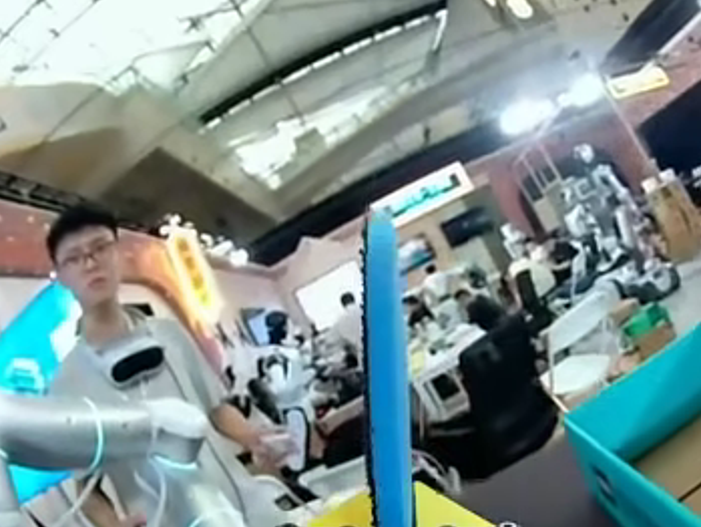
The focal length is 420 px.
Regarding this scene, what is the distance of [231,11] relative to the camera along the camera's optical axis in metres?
4.362

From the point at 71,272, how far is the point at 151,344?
0.903ft

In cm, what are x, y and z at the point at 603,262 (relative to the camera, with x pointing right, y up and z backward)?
(280.3, 9.7, -413.4)

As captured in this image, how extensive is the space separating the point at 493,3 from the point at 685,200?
3.996m

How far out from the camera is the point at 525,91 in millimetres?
5665

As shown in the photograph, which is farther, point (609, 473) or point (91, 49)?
point (91, 49)

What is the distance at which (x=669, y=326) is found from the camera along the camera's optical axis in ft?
6.893

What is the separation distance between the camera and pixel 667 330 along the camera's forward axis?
209.6 centimetres

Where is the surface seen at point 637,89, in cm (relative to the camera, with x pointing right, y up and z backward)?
(390.2, 267.4, -463.7)

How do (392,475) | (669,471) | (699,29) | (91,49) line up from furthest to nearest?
(699,29)
(91,49)
(669,471)
(392,475)

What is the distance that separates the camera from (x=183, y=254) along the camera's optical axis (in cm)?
520.5

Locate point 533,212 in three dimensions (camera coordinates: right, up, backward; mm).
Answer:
(2760, 855, -6040)

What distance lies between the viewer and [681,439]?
17.27 inches

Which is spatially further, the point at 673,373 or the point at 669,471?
the point at 673,373

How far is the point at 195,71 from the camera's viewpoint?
4821 mm

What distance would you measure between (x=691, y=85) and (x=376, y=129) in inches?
199.61

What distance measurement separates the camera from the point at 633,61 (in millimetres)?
4702

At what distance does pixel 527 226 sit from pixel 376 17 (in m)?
3.888

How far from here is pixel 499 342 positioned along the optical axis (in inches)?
61.90

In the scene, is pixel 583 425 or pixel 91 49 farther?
pixel 91 49

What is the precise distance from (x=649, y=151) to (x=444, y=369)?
486.6 centimetres

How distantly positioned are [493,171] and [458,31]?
93.60 inches

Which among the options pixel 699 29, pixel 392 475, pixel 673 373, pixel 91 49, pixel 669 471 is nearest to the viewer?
pixel 392 475
